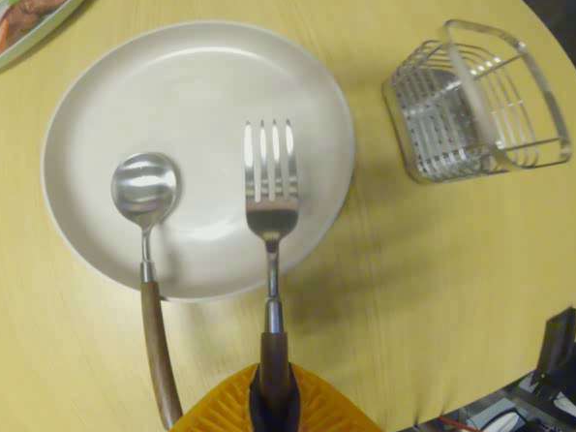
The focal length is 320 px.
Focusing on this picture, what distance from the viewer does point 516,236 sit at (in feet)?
0.765

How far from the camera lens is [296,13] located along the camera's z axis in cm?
22.8

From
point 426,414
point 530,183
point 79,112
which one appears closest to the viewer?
point 79,112

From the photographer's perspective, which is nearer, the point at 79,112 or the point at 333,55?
the point at 79,112

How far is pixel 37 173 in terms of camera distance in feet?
0.625

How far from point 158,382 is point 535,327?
0.341 metres

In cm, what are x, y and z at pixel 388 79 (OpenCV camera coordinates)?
(7.5, -12.0, 21.2)

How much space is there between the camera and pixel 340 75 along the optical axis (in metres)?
0.225

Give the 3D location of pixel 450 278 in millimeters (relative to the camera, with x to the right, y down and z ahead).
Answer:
(128, 52, 220)

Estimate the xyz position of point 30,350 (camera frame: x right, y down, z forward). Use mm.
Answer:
(-218, 121, 177)

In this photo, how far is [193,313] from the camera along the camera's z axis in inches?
7.79

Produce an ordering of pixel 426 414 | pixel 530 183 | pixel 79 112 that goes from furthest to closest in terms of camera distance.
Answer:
pixel 530 183
pixel 426 414
pixel 79 112

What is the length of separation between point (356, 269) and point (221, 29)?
0.218 meters

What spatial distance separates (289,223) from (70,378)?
0.231m

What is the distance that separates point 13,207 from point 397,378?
350 millimetres

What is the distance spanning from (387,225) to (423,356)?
0.411ft

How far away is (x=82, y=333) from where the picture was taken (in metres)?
0.186

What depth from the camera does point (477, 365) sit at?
0.219 meters

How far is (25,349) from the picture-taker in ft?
0.578

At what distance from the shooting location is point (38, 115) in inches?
7.60

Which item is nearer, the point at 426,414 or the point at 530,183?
the point at 426,414

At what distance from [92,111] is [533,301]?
42.4 cm
